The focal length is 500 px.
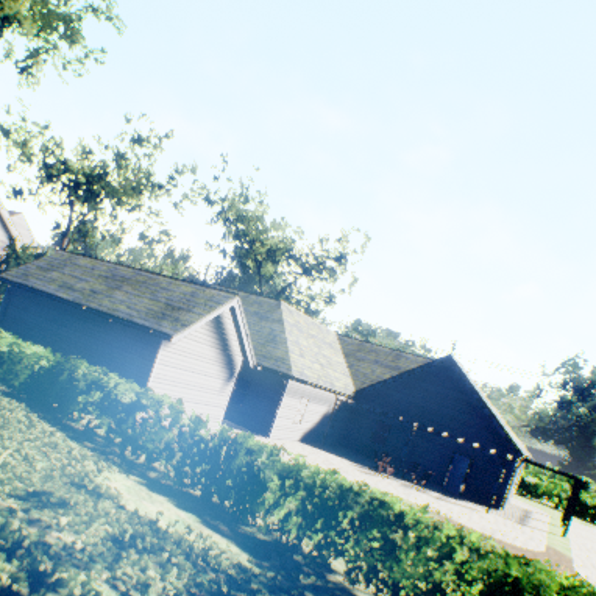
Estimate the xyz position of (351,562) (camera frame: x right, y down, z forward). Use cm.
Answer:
(100, 493, 898)

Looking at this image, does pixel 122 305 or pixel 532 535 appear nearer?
pixel 122 305

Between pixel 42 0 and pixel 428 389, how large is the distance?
28.3m

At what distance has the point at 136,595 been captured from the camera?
507 cm

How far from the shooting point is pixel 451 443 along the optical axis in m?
30.9

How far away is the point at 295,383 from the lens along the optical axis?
26.2 m

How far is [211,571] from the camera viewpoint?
6.99 m

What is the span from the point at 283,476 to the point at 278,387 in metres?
15.5

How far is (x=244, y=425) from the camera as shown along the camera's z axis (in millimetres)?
25807

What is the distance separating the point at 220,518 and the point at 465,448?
23784 millimetres

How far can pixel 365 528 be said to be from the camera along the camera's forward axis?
31.2ft

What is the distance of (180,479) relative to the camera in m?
11.0

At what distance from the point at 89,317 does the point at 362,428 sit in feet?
68.0

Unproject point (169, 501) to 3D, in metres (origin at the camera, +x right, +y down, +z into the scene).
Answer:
(-2.70, 4.28, 9.79)

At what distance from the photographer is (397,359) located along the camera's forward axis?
38.0m

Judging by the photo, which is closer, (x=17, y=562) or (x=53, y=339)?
(x=17, y=562)

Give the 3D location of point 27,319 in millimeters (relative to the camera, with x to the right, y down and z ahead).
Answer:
(-11852, 883, 20463)

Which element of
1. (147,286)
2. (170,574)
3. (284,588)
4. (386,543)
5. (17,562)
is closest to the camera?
(17,562)

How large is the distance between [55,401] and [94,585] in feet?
33.1

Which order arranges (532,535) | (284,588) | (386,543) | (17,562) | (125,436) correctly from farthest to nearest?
(532,535)
(125,436)
(386,543)
(284,588)
(17,562)

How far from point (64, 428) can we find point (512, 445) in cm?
2537

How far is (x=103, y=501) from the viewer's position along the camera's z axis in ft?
24.7
